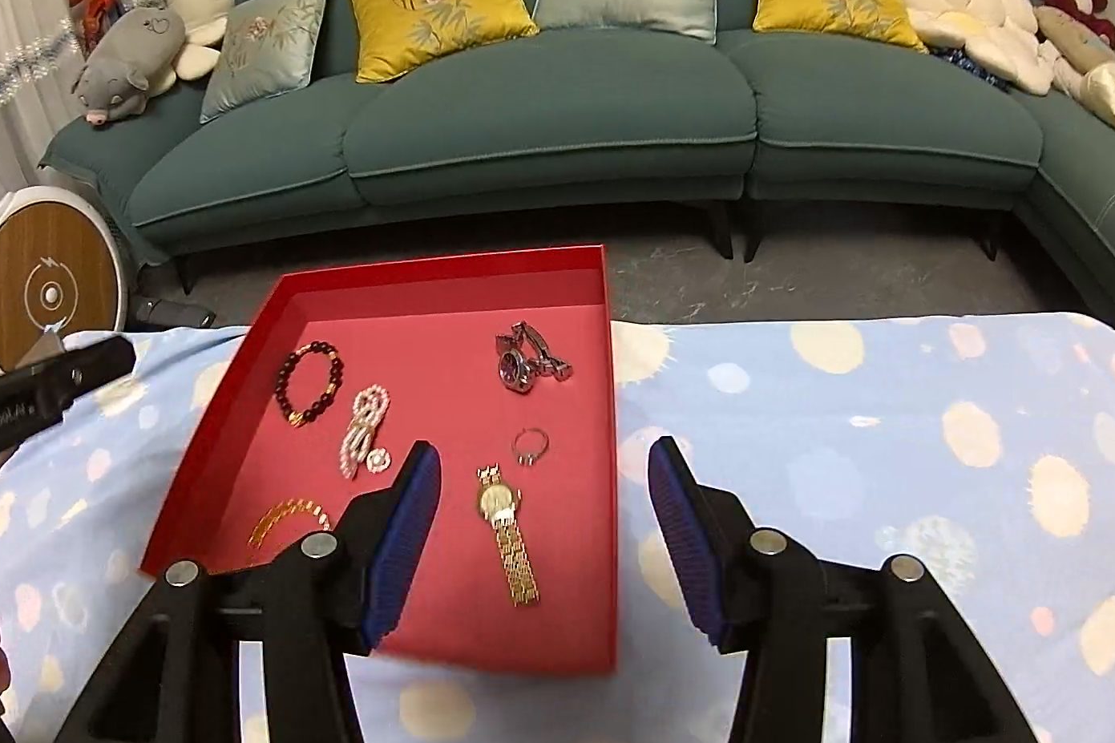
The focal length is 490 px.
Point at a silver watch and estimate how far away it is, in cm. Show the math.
Pixel: (530, 357)
Edges: (501, 378), (549, 346)
Span in the image = √((549 − 501)² + (378 − 346)²) = 58 px
Actual span ≈ 3.5 cm
Depth = focal length × actual span / span in the image = 490 × 3.5 / 58 = 29.6 cm
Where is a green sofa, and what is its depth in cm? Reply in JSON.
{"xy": [541, 119], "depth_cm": 72.7}
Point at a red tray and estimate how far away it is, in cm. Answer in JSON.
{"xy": [220, 440], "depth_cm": 25.3}
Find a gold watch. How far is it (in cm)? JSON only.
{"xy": [508, 533], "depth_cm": 22.2}
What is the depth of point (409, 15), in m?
0.940
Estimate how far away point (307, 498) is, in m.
0.251
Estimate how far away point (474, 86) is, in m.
0.799
